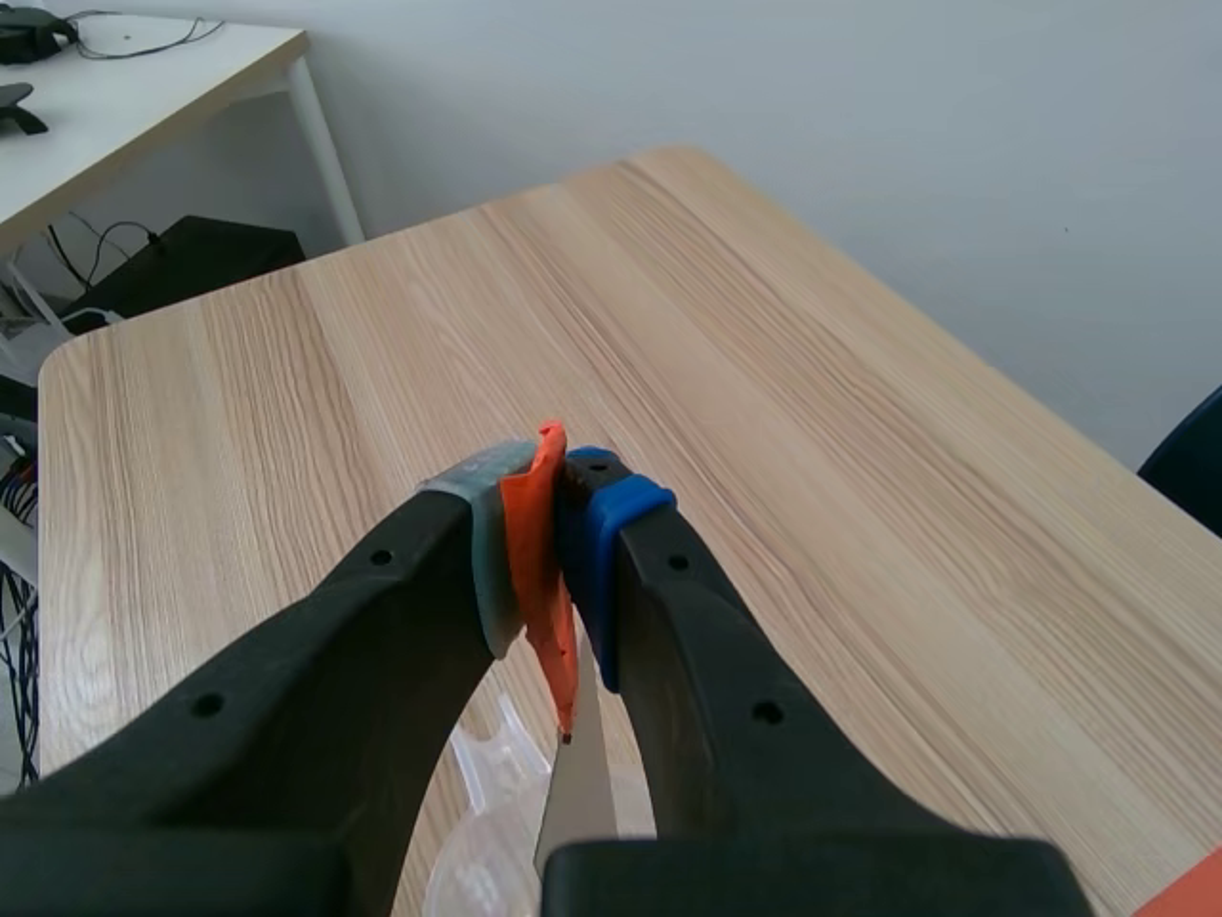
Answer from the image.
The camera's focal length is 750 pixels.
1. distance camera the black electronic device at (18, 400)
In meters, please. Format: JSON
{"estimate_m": 0.883}
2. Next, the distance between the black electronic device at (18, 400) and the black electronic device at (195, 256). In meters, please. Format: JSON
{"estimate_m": 0.331}
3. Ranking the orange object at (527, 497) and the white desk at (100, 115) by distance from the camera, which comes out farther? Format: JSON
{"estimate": "white desk"}
